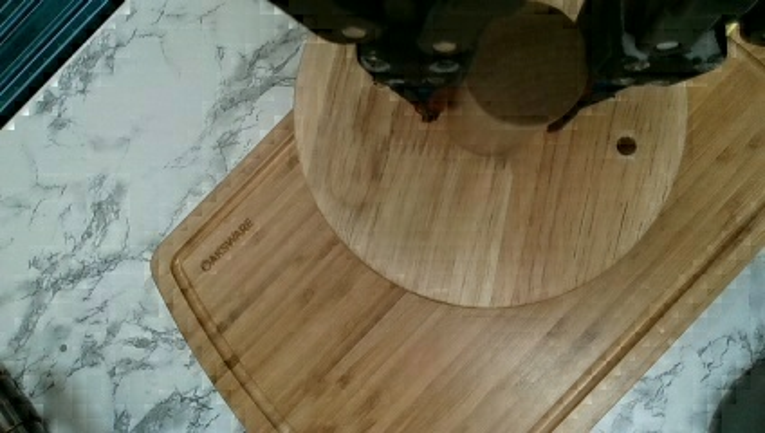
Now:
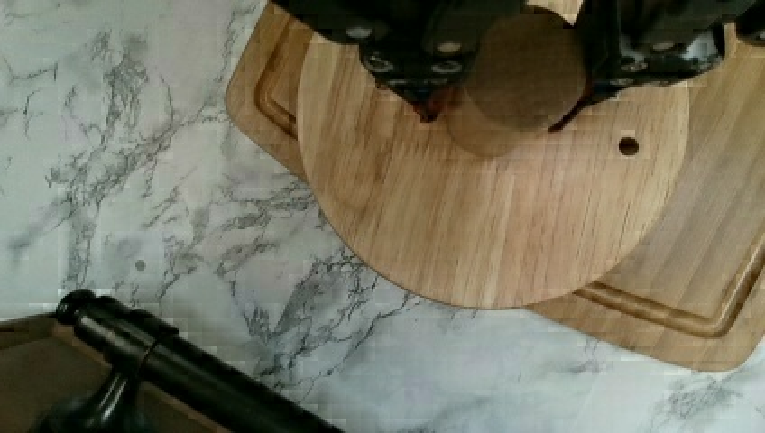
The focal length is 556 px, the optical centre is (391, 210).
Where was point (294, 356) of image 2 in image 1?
out of view
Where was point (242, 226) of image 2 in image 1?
[137, 345]
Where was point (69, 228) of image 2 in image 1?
[29, 303]
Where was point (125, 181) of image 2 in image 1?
[77, 283]
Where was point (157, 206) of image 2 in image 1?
[90, 309]
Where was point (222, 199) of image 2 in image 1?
[132, 320]
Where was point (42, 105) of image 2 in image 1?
[46, 210]
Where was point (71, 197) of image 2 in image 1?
[39, 281]
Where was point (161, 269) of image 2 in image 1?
[75, 356]
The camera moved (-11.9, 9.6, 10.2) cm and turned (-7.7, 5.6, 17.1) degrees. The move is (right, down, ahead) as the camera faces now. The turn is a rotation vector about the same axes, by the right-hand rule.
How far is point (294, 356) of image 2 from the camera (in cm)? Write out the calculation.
Same point in image 1: out of view, so can't triangulate
Depth by eye ≈ 31.2 cm
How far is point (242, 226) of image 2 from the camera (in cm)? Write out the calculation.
Same point in image 1: (137, 345)
Lens distortion: small
Without the rotation = (137, 345) rotated by (7.7, -5.6, -17.1) degrees = (120, 350)
Shift in y = 350 - 226 = 124 px
Pixels from centre = 350 - 210 = 140 px
Depth = (focal length * move down - pixels from centre * move ahead) / shift = (556 * 9.6 - 140 * 10.2) / 124 = (5337.6 - 1428) / 124 = 3909.6 / 124 = 31.5 cm
